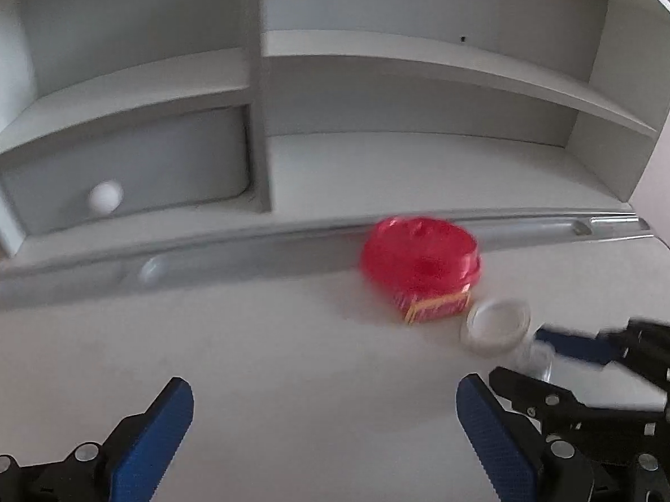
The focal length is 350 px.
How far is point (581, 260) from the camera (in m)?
0.257
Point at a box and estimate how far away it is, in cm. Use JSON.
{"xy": [435, 308], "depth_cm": 20.4}
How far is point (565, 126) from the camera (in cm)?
40.2
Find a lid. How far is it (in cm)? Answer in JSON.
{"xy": [419, 257], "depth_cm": 20.1}
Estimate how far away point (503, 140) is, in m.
0.412
